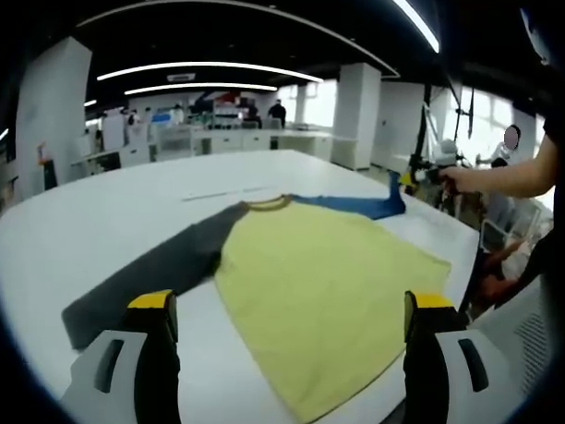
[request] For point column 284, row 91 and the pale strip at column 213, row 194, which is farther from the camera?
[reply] point column 284, row 91
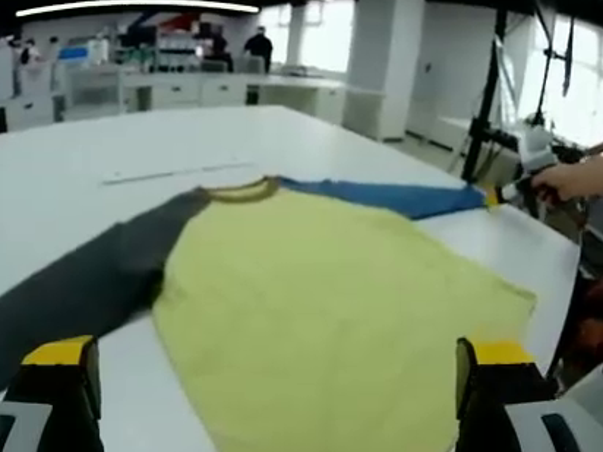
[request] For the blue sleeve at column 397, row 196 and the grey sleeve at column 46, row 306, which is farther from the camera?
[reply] the blue sleeve
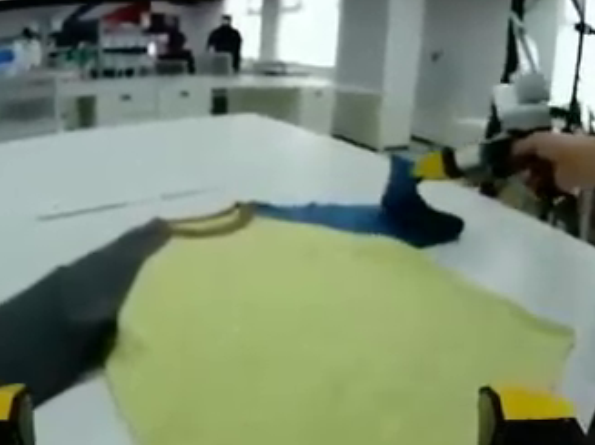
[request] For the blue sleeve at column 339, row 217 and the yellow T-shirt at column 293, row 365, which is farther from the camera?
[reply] the blue sleeve
